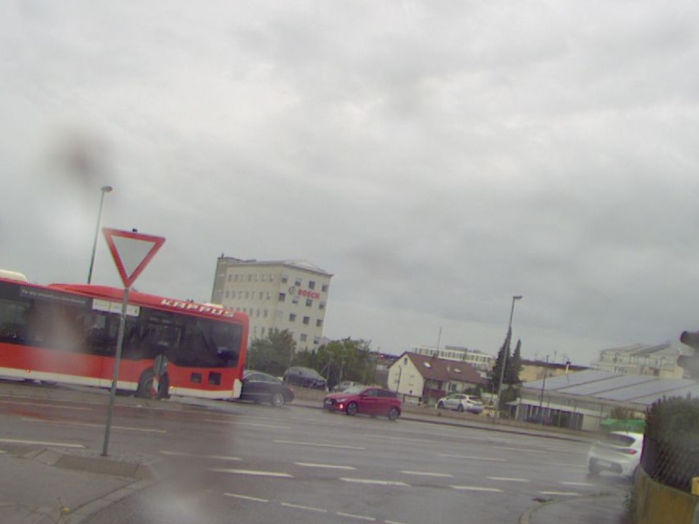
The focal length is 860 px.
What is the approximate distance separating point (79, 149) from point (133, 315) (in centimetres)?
1547

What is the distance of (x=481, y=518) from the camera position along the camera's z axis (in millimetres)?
13092

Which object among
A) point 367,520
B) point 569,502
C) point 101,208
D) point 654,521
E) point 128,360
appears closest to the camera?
point 367,520

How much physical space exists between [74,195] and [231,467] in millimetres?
5041

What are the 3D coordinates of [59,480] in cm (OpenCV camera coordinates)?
(-323, 234, 936)

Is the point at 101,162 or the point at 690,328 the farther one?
the point at 101,162

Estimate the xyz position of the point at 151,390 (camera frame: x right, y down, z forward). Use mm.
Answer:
(-5649, 3553, 24318)

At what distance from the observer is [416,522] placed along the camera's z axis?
36.3 ft

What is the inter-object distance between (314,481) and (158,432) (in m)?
5.14

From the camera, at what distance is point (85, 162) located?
11175 millimetres

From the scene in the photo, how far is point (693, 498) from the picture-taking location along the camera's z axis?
1111 centimetres

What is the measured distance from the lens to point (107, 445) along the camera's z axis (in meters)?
13.8

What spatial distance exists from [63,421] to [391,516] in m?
7.63

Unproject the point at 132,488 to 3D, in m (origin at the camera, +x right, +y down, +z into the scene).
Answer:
(-2.50, 2.50, 9.67)

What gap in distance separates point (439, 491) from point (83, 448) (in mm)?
6592

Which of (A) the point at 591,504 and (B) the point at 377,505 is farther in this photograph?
(A) the point at 591,504

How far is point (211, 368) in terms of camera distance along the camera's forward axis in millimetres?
27509

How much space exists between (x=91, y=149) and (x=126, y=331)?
51.1 ft

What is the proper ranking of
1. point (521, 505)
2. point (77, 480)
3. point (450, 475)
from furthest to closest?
1. point (450, 475)
2. point (521, 505)
3. point (77, 480)

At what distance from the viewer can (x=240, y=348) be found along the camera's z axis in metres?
28.4

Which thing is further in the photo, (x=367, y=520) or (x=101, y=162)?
(x=101, y=162)

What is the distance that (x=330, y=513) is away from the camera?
1042 cm

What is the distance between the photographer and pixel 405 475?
1735cm
